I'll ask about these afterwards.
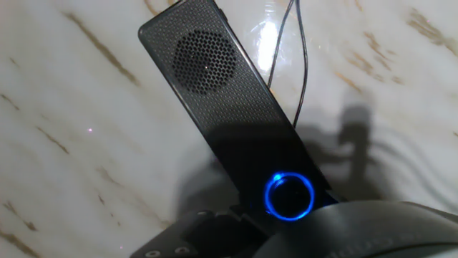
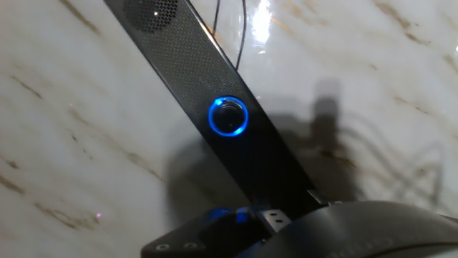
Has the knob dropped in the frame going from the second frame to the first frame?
yes

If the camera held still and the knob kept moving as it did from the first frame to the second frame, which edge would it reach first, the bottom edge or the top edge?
the top edge

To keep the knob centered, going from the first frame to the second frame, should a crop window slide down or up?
up

